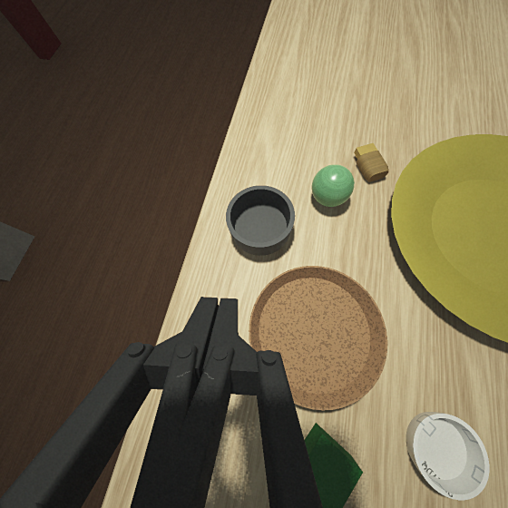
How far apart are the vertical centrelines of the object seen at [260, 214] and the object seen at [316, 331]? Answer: about 12 centimeters
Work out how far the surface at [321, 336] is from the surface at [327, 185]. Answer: about 14 centimeters
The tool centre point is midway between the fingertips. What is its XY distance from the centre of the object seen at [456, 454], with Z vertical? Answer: about 18 centimeters
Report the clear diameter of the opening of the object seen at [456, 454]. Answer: about 5 centimeters
